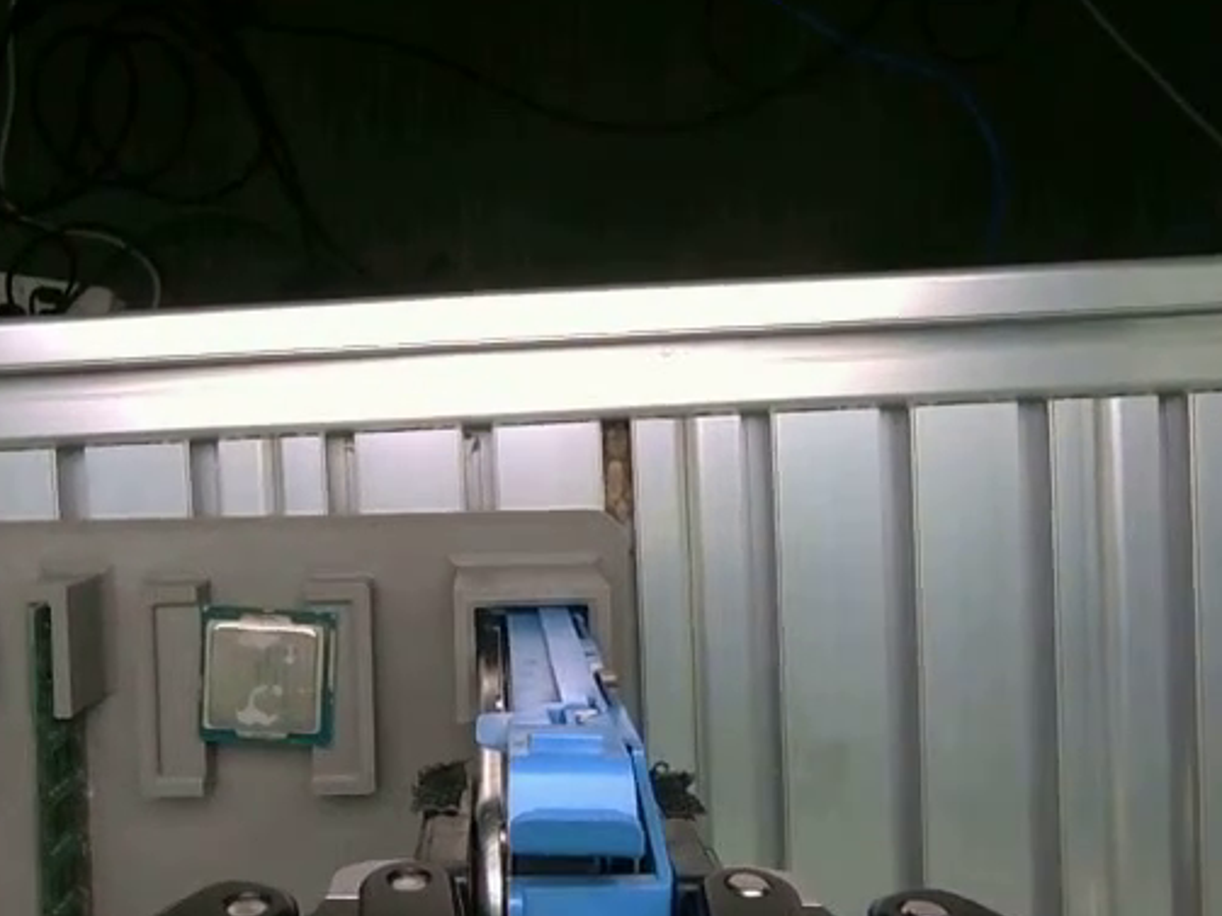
**Question:** Would you say the grey tray at column 81, row 555 is farther from the viewer than the disk, or closer to the viewer?
**Answer:** farther

**Question:** Work out the camera-relative left/right, up/down and forward/back move that takes the grey tray at column 81, row 555 to the spot where the square chip at column 266, row 674 is. Answer in centimetres. A rough figure will do.
**Answer:** right: 5, then down: 3, then back: 1

**Question:** To end up at the grey tray at column 81, row 555, should the disk be nudged left or right?
**Answer:** left

**Question:** Is the measured width of the square chip above 2 cm? Answer yes or no.
**Answer:** Yes.

